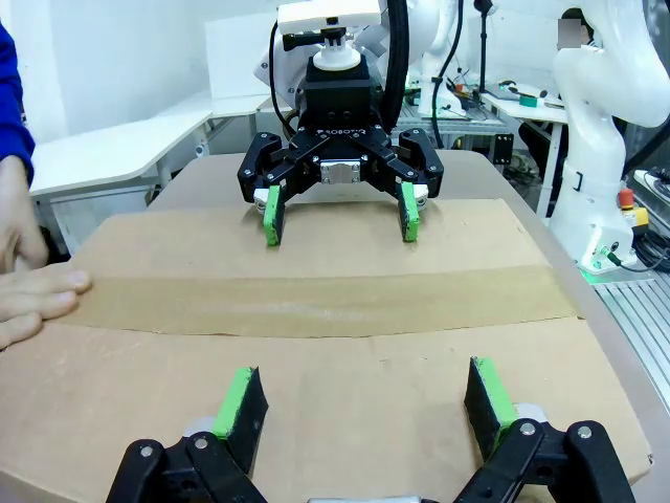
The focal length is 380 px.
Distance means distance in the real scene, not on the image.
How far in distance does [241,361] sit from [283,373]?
0.022 metres

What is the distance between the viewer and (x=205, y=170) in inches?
26.17

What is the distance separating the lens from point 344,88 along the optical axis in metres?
0.262

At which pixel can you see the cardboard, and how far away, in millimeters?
[315, 367], 161 millimeters

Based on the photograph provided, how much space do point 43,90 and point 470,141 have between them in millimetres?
1959

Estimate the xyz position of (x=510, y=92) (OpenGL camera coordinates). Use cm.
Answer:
(93.0, 87.1, -173.7)

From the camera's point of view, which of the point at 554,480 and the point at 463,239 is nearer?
the point at 554,480

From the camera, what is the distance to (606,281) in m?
0.564

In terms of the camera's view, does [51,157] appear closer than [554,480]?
No

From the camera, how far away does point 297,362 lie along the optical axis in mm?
165

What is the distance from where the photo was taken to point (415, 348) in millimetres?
168

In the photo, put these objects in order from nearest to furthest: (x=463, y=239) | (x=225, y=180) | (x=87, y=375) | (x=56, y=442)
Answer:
(x=56, y=442), (x=87, y=375), (x=463, y=239), (x=225, y=180)

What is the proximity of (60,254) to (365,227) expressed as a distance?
2224 millimetres

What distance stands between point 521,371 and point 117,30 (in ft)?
7.237

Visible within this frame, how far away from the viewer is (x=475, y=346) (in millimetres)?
166

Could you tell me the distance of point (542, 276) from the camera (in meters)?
0.214

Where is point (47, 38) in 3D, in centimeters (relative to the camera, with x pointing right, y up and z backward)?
(-117.9, 89.8, -103.8)

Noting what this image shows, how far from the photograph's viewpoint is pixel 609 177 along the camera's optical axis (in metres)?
0.513
